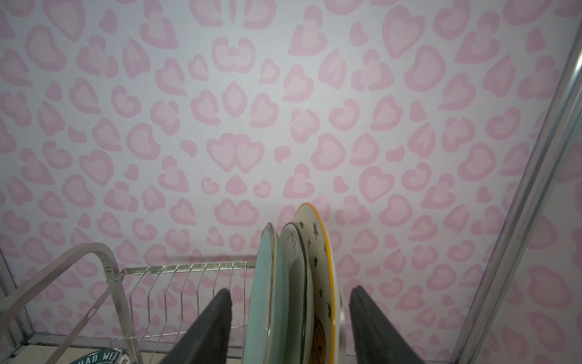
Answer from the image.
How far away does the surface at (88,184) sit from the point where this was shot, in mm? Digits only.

451

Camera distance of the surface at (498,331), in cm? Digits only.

47.1

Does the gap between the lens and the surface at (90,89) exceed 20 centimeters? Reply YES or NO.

YES

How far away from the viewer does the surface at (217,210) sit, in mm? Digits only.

464

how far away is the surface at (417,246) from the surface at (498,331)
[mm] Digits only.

267

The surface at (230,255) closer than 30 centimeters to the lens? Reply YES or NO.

NO

